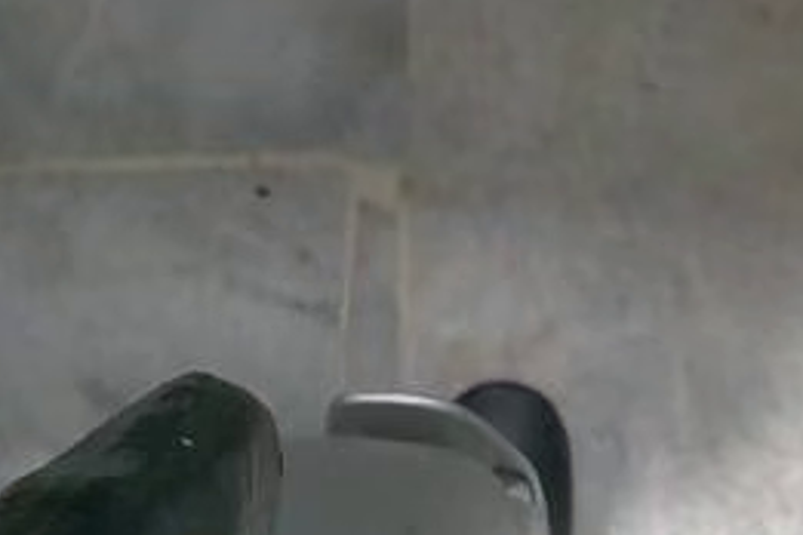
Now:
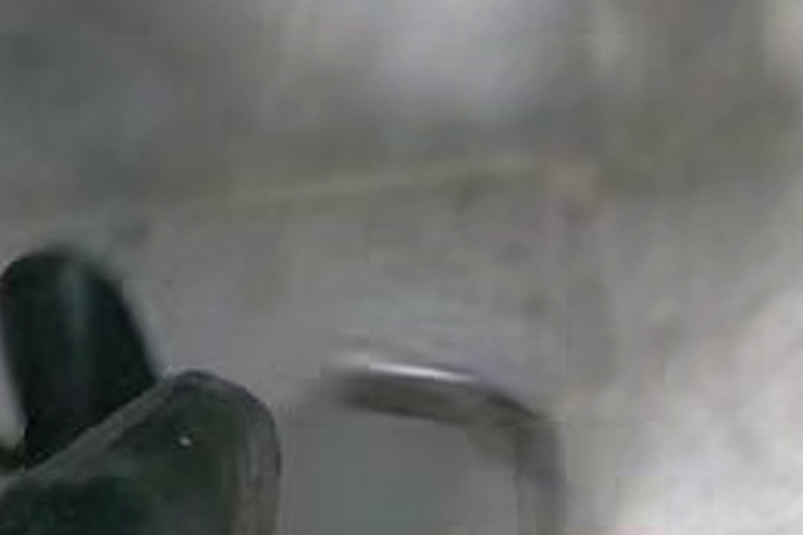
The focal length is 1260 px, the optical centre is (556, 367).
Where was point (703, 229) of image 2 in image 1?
[501, 249]
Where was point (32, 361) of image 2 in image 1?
out of view
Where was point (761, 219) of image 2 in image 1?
[563, 246]
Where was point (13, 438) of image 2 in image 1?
out of view
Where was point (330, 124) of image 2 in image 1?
[129, 100]
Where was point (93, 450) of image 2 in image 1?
on the gripper
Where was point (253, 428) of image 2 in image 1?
on the gripper
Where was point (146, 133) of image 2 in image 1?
out of view
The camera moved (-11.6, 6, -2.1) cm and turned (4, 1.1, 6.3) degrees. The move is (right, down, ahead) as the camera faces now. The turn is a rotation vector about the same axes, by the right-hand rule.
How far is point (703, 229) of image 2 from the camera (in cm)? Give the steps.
Match in image 1: (501, 249)
Lens distortion: small
Corrected for the turn = (501, 249) rotated by (-4, -1.1, -6.3) degrees = (469, 345)
Parallax in x = 469 - 703 = -234 px
Pixels from centre = 469 - 556 = -87 px
Depth = (focal length · move right - pixels from centre · move ahead) / parallax = (1260 · (-11.6) - (-87) · (-2.1)) / (-234) = (-14616 - 182.7) / (-234) = -14798.7 / (-234) = 63.2 cm
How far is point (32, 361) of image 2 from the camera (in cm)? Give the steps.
Match in image 1: out of view, so can't triangulate
Depth by eye ≈ 63.1 cm
